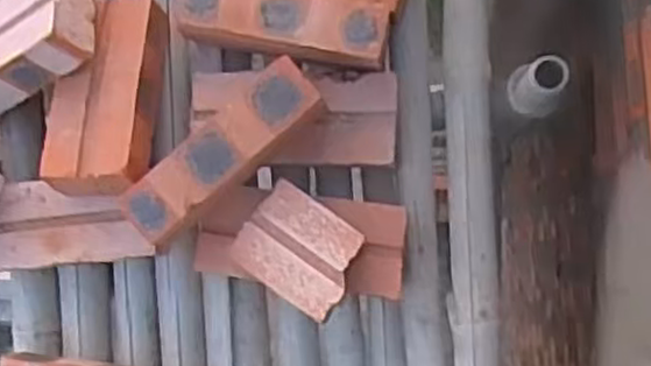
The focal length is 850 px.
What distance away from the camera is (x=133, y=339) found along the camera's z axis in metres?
0.902

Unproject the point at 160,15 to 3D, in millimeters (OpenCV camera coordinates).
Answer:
(-172, -172, 878)

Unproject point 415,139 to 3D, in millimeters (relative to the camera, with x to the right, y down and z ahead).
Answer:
(89, -43, 870)

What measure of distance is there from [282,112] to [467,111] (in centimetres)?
21.7

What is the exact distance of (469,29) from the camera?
864 millimetres

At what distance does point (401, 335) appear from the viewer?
0.879 metres

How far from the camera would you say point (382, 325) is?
34.67 inches

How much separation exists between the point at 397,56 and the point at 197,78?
0.672 ft

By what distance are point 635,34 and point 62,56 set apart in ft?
1.720

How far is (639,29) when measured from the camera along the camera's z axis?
77.7 centimetres

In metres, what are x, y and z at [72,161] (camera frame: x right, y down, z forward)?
(-0.239, -0.020, 0.789)

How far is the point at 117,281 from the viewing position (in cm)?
89.8

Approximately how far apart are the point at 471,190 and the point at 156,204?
0.315 meters

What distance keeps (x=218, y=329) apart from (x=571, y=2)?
0.569 meters

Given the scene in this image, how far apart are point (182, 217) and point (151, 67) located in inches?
7.02

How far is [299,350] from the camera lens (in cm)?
88.2

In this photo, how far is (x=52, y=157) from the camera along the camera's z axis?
31.00 inches

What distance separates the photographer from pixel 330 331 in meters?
0.877
